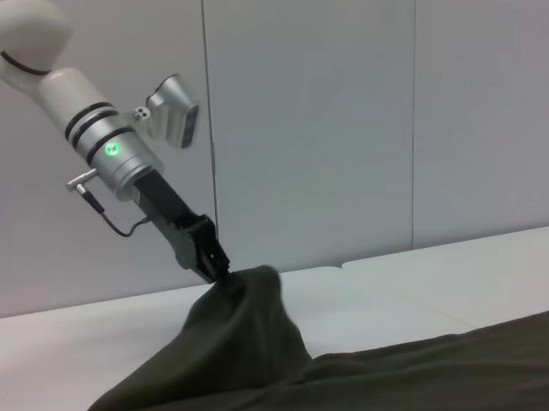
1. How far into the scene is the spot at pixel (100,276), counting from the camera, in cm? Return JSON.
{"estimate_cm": 80.4}
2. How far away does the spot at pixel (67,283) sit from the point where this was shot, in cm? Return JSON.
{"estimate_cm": 78.5}
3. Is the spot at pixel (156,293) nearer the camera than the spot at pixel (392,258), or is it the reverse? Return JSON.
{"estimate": "spot at pixel (156,293)"}
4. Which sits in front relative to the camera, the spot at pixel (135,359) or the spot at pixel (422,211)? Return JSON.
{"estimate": "spot at pixel (135,359)"}
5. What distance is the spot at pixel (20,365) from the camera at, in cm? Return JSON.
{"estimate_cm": 59.9}
